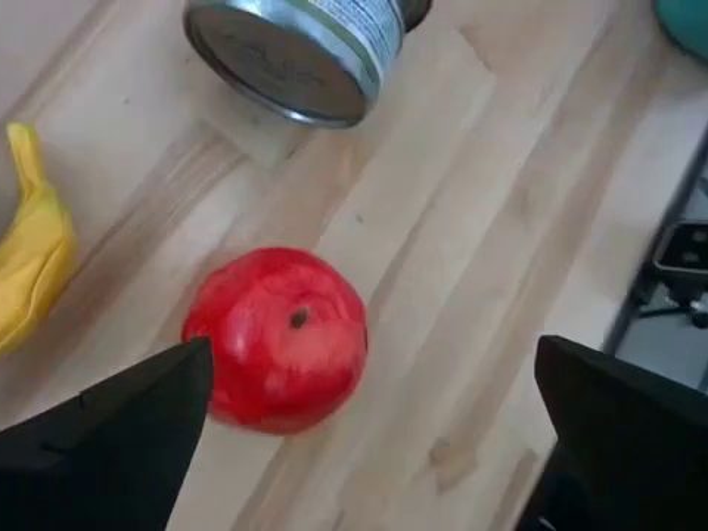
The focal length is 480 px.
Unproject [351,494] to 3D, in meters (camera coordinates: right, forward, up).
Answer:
(-0.002, 0.273, -0.132)

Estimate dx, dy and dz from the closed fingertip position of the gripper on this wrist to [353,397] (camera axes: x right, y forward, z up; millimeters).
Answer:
(-7, 159, -54)

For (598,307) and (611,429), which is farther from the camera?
(598,307)

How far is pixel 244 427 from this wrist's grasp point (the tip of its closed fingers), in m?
0.094

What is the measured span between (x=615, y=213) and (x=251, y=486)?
0.311 m

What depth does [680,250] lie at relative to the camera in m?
0.357

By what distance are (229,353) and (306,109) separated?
11.1cm

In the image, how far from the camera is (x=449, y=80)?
28.4 cm

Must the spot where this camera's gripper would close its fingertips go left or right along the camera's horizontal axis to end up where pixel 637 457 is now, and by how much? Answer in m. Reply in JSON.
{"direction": "right", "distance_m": 0.041}

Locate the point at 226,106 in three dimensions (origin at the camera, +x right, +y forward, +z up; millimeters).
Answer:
(-61, 226, 76)

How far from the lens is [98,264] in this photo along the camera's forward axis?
206mm

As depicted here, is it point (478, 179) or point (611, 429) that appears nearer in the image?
point (611, 429)

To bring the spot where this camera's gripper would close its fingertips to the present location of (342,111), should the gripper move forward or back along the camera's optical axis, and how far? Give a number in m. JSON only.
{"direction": "forward", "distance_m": 0.090}

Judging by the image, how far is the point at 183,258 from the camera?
0.729 feet

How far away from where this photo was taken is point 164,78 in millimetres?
213

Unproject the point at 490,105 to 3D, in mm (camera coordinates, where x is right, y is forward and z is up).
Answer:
(84, 299, 99)

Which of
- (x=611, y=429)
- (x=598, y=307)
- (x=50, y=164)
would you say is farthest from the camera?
(x=598, y=307)

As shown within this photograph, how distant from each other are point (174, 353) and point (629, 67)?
38.7 centimetres

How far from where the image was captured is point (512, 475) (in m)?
0.329

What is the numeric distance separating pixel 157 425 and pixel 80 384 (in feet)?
0.517

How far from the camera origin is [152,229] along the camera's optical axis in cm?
21.5

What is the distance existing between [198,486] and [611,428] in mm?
208

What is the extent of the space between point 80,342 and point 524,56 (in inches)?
11.92

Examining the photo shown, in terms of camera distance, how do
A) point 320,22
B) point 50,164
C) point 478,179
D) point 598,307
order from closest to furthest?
point 320,22
point 50,164
point 478,179
point 598,307

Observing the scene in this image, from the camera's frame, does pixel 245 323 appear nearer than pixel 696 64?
Yes

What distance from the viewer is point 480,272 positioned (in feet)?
0.998

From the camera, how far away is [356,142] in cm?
25.9
